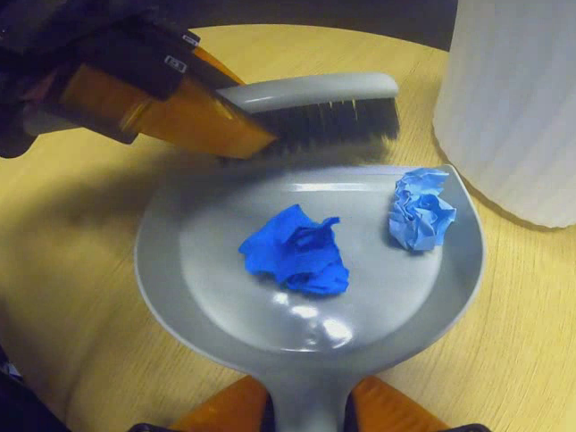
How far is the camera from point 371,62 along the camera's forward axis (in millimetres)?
379

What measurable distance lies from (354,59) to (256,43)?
0.209 metres

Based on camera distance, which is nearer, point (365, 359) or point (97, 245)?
point (365, 359)

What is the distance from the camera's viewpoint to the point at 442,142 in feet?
0.724

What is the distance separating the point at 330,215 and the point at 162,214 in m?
0.114

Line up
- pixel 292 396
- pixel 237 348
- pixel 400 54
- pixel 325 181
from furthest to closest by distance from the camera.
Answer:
pixel 400 54 > pixel 325 181 > pixel 237 348 > pixel 292 396

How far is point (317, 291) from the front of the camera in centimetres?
15.4

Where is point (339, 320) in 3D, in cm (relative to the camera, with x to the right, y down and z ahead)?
(2.9, 6.7, 14.9)

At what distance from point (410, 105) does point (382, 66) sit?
0.127m

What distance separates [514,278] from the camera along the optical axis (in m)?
0.170

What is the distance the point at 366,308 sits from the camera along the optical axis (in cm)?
15.2

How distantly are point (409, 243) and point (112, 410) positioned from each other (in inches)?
10.55

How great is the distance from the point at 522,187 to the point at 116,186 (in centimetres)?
36.8

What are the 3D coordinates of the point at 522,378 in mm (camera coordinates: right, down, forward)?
(173, 131, 122)

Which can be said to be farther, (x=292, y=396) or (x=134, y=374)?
(x=134, y=374)

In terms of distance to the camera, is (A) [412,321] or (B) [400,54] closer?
(A) [412,321]

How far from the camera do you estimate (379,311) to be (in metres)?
0.150

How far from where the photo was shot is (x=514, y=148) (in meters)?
0.137

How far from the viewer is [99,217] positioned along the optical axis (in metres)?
0.250

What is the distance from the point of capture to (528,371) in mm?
124

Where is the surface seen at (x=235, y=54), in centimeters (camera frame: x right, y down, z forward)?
(-10.0, -33.3, 43.5)

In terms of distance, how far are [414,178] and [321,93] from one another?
0.087 meters

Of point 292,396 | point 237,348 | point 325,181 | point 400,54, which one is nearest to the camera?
point 292,396
